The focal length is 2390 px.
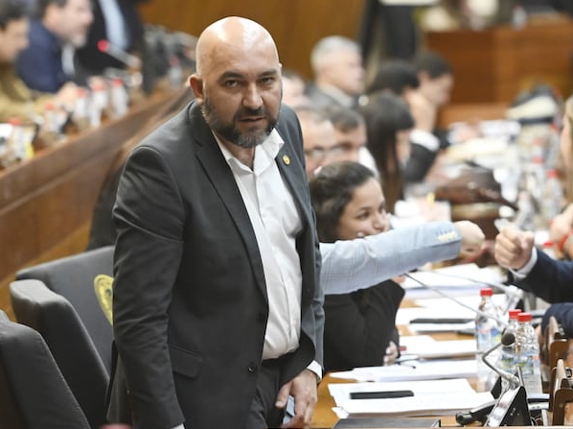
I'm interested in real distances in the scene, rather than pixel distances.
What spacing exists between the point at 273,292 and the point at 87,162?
7092mm

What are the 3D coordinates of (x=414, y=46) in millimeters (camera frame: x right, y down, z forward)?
(1440, -1887, 26951)

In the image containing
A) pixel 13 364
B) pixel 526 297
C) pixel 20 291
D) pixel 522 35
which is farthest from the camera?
pixel 522 35

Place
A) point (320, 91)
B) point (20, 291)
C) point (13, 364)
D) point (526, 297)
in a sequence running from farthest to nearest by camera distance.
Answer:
point (320, 91) > point (526, 297) > point (20, 291) > point (13, 364)

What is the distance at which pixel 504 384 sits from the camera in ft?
17.3

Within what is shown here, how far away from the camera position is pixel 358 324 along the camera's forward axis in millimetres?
6321

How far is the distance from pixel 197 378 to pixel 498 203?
611 centimetres

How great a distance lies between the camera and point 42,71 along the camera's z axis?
1598cm

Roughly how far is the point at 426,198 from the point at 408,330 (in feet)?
14.1

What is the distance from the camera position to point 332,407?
5758 mm

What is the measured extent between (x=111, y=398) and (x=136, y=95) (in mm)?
10877

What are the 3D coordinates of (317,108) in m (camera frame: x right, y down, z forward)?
(0.13, -0.42, 9.64)

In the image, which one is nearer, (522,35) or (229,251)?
(229,251)

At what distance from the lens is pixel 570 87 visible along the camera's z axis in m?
24.0

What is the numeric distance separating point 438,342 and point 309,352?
1.54 metres

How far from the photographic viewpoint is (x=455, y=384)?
234 inches

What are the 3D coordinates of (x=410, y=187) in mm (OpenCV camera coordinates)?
(668, -145, 12893)

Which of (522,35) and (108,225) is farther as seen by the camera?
(522,35)

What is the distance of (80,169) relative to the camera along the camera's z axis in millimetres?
11942

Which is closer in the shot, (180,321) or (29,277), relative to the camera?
(180,321)

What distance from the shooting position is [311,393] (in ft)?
17.7

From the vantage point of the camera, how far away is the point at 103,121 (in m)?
13.7

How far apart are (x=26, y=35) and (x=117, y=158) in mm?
6133
